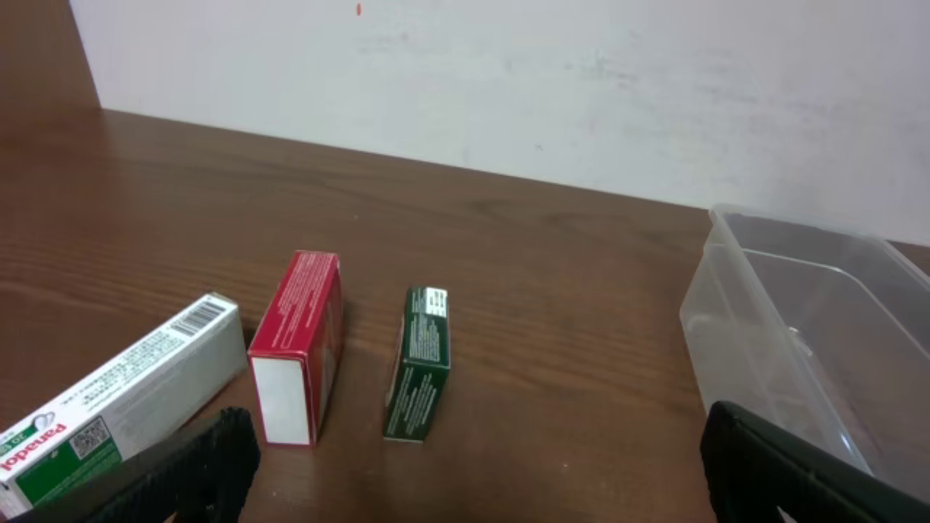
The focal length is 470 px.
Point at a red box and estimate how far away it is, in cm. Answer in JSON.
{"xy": [295, 350], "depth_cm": 22.2}
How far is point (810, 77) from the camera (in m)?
0.500
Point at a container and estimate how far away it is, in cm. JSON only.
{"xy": [805, 310], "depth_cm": 38.9}
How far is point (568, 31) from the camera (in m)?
0.506
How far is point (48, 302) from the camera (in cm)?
32.4
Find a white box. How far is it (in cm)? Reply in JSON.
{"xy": [127, 406], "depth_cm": 21.9}
